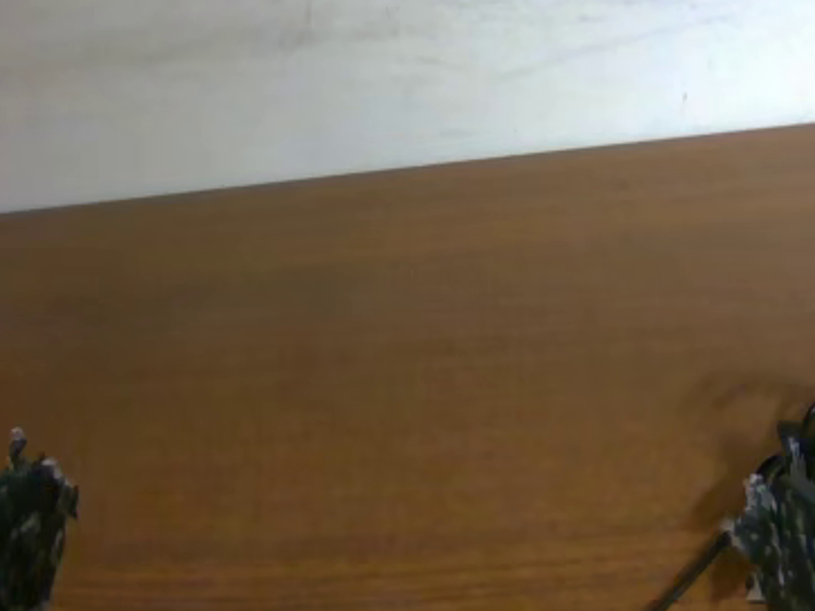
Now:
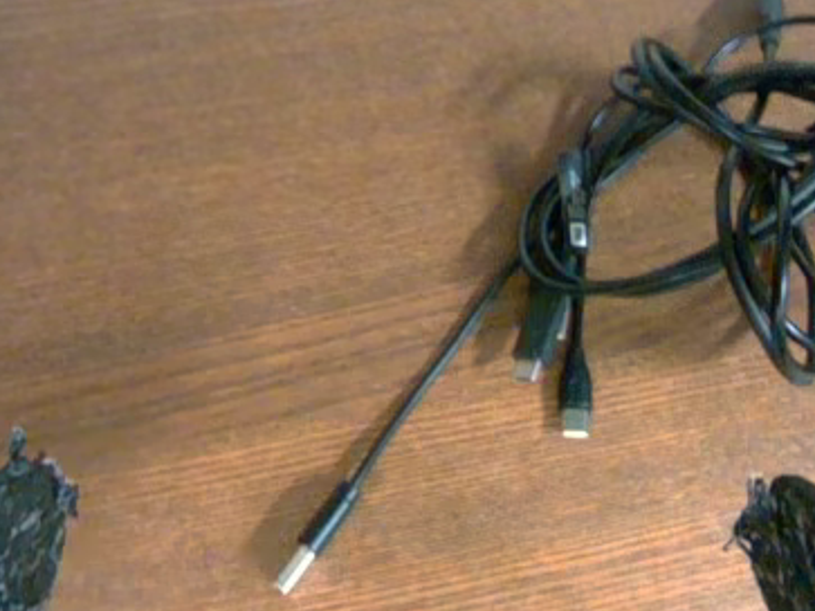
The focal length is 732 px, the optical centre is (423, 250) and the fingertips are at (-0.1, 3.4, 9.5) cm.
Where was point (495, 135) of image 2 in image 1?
[720, 427]
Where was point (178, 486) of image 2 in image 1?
out of view
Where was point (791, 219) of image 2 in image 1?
out of view
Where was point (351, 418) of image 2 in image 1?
out of view
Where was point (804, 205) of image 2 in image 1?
out of view
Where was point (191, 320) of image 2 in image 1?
[459, 534]
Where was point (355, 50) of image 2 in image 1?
[602, 364]
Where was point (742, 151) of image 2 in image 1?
out of view
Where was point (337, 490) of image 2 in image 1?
out of view
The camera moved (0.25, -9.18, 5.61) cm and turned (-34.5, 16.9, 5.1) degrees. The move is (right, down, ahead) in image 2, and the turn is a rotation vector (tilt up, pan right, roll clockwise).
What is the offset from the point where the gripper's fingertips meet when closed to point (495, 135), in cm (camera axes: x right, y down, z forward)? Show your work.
In image 1: (720, 427)
Lens distortion: small
With the camera's turn undone = (720, 427) rotated by (34.5, -16.9, -5.1) degrees = (486, -47)
Shift in y = -47 - 135 = -182 px
Pixels from centre = -47 - 250 = -297 px
Depth = (focal length · move down - pixels from centre · move ahead) / shift = (732 · (-9.18) - (-297) · 5.61) / (-182) = (-6719.76 - (-1666.17)) / (-182) = -5053.59 / (-182) = 27.8 cm
Right of the camera = (x - centre x) · depth / focal length = (495 - 423) · 27.8 / 732 = 2.7 cm
Down from the camera = (y - centre y) · depth / focal length = (135 - 250) · 27.8 / 732 = -4.4 cm
From the fingertips = (right, down, depth) - fingertips = (2.7, -4.4, 27.8) - (-0.1, 3.4, 9.5) = (2.8, -7.8, 18.3) cm
Is that point where the fingertips would close? no
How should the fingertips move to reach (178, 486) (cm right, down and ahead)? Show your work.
In image 1: out of view, so can't triangulate
Estimated depth ≈ 22.2 cm
Right of the camera = (x - centre x) · depth / focal length = (178 - 423) · 22.2 / 732 = -7.4 cm
Down from the camera = (y - centre y) · depth / focal length = (486 - 250) · 22.2 / 732 = 7.2 cm
From the fingertips = (right, down, depth) - fingertips = (-7.4, 7.2, 22.2) - (-0.1, 3.4, 9.5) = (-7.3, 3.8, 12.7) cm
Is that point where the fingertips would close? no
